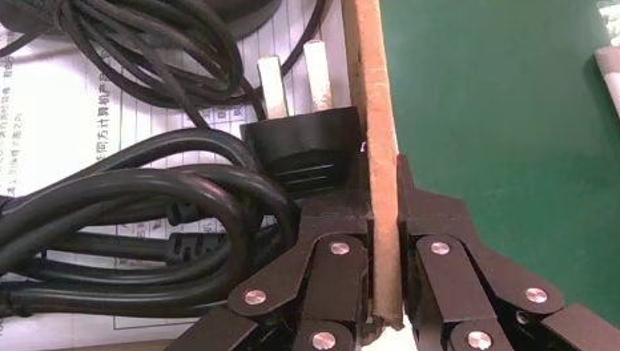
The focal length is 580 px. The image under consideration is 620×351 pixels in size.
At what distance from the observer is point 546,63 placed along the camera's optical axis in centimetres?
114.9

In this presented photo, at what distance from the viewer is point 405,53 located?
1150 millimetres

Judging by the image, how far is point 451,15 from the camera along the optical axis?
1.174m

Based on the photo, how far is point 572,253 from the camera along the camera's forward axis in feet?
3.446

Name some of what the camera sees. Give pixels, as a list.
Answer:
- small black adapter (308,149)

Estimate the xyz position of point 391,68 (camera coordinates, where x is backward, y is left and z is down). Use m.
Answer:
(-1.142, -0.163, -0.213)

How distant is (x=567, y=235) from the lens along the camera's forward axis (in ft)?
3.471

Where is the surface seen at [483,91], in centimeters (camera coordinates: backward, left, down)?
(-113.2, -34.6, -16.8)

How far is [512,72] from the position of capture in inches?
44.97

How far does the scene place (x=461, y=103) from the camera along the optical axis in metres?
1.125

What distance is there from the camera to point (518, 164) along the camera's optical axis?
3.587 feet
